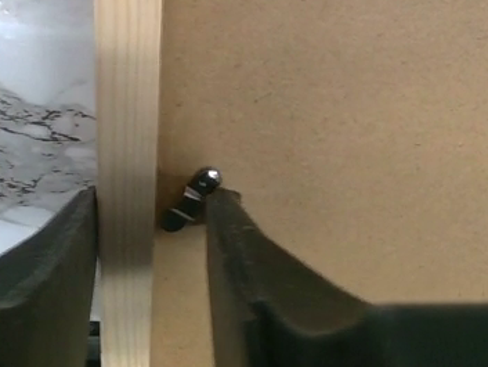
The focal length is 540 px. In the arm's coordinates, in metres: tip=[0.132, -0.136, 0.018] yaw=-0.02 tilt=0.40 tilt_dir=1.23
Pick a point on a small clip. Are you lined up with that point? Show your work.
Small clip: pixel (203, 183)
Going straight down, the gripper lands at: (158, 206)
Offset right in the image ≈ 0.013 m
Offset up in the image ≈ 0.004 m
Image right, in the arm's axes = (cos(yaw), sin(yaw)) = (cos(-0.02), sin(-0.02)) = (1.000, -0.020)
Image up, in the arm's axes = (-sin(yaw), cos(yaw)) = (0.020, 1.000)
Move = offset right · image right + offset up · image up = 0.013 · (1.000, -0.020) + 0.004 · (0.020, 1.000) = (0.013, 0.004) m
Target = tip + move = (0.132, -0.136) + (0.013, 0.004) = (0.145, -0.132) m
Distance to move = √(0.013² + 0.004²) = 0.014 m
Lined up (within 0.02 m)? 0.014 < 0.02, so yes
